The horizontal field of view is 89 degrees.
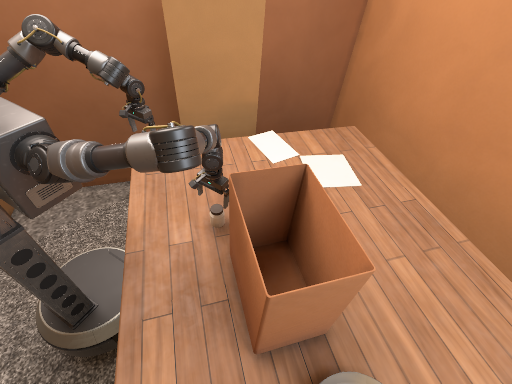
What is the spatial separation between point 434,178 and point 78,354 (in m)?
2.102

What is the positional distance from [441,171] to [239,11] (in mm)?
1395

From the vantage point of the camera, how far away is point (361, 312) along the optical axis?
87.1cm

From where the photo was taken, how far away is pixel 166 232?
1.045 metres

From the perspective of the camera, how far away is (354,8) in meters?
1.799

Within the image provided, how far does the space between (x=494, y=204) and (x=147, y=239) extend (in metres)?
1.561

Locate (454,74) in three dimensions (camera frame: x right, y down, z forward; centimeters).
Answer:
(99.8, -59.1, 130.7)

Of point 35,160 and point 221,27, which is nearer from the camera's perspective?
point 35,160

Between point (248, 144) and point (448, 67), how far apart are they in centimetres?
110.6

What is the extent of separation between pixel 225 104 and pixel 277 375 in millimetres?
1471

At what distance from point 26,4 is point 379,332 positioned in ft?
7.191

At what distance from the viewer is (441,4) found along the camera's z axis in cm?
131.8

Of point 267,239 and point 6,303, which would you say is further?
point 6,303

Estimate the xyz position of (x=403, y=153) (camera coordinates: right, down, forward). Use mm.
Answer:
(956, -250, 1685)

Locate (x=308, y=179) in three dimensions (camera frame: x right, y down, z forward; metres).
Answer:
(0.157, -0.037, 0.778)

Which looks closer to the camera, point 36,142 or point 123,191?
point 36,142

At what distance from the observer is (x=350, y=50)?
200.4 cm

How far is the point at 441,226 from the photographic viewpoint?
116.6 centimetres

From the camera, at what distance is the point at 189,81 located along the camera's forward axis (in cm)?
152.9

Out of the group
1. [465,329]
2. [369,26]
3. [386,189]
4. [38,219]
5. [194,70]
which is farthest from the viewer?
[38,219]

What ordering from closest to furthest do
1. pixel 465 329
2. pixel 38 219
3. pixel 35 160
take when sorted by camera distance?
pixel 35 160
pixel 465 329
pixel 38 219

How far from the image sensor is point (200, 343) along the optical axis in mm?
774

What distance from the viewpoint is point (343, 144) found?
1.583m
